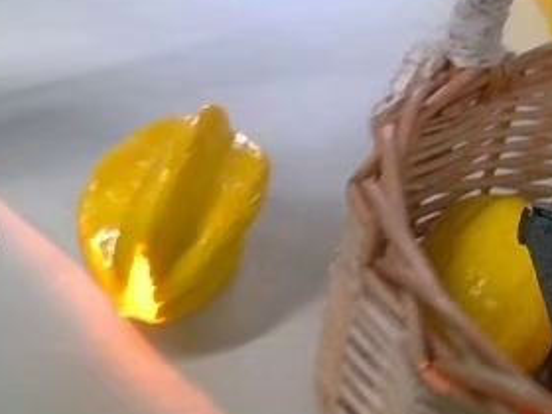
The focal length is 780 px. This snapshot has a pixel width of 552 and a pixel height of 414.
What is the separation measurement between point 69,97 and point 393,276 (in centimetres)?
29.3

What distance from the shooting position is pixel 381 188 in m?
0.217

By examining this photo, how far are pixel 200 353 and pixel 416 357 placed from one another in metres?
0.125

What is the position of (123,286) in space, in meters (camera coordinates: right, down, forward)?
(-0.056, 0.029, 0.280)

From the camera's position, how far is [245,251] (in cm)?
34.3

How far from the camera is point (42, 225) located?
13.61 inches

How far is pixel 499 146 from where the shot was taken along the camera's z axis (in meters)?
0.301

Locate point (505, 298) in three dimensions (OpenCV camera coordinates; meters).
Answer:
(0.075, 0.030, 0.268)

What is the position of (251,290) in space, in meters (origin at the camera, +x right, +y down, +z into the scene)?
(-0.011, 0.034, 0.323)

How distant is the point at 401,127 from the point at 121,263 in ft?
0.360

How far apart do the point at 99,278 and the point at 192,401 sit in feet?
0.185

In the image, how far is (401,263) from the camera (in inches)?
7.66

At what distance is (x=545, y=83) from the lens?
0.969 ft

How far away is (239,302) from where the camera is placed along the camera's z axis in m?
0.318

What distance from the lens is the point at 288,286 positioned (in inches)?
12.80

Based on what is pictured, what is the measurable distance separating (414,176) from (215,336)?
0.097 m

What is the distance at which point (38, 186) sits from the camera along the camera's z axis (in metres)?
0.369
